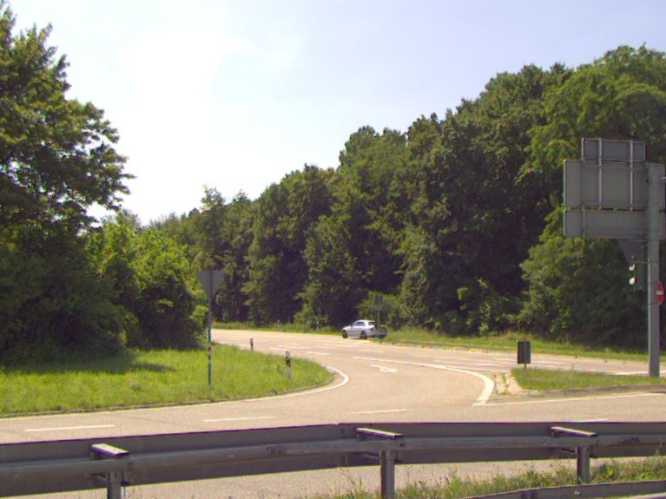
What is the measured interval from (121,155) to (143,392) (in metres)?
12.6

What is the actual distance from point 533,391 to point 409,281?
58.5 m

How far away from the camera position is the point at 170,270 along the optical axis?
36240 mm

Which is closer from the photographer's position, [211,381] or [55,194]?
[211,381]

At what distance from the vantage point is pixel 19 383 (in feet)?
60.0

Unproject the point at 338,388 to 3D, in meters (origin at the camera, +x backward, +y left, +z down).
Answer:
(-21.14, -0.10, 3.33)

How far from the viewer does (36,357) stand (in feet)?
73.6

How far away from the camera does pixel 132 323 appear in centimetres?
3161

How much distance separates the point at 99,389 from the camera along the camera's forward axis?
59.2 feet

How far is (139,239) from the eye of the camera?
38.3m

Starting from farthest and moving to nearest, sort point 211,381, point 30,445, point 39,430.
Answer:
point 211,381 → point 39,430 → point 30,445

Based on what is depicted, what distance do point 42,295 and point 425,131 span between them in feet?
196

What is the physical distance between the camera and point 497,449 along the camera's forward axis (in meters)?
7.08

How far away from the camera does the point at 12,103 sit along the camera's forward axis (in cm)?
2539

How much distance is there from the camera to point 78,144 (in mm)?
29327

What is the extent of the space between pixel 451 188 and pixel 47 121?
1793 inches

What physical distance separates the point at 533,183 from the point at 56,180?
4918 centimetres

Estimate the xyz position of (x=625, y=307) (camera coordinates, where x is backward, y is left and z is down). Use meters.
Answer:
(-53.33, -17.83, 3.47)

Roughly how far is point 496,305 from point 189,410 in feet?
164

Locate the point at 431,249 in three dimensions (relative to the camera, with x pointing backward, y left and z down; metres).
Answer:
(-68.38, -7.75, 0.04)

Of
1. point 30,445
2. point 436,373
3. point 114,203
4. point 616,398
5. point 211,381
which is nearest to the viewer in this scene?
point 30,445

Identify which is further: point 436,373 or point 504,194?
point 504,194

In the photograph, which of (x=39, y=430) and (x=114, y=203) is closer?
(x=39, y=430)
